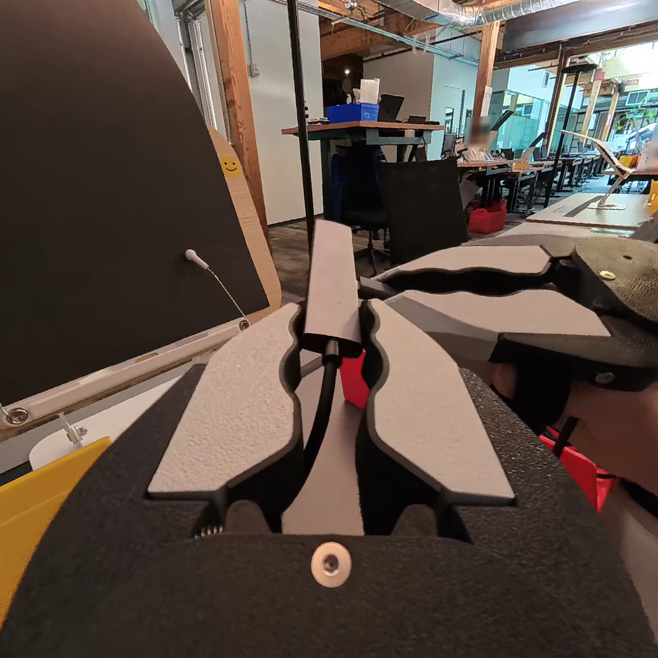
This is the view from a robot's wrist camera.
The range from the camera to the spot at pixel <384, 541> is 2.0 in.
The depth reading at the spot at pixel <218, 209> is 14.6 in.
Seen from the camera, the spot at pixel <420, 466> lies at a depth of 2.6 in.
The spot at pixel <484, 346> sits 5.1 in from the camera.
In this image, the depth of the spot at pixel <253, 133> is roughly 110.1 in.
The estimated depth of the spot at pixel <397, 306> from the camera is 5.6 in.
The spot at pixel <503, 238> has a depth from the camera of 6.9 in.
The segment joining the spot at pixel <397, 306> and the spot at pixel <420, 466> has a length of 3.4 in.
